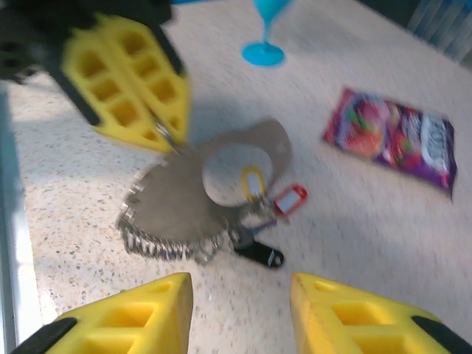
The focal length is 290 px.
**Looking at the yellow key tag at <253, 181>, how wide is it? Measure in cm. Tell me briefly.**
Width-wise, the yellow key tag at <253, 181> comes in at 2.3 cm.

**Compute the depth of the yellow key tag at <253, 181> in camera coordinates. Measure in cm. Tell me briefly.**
The yellow key tag at <253, 181> has a depth from the camera of 32.6 cm.

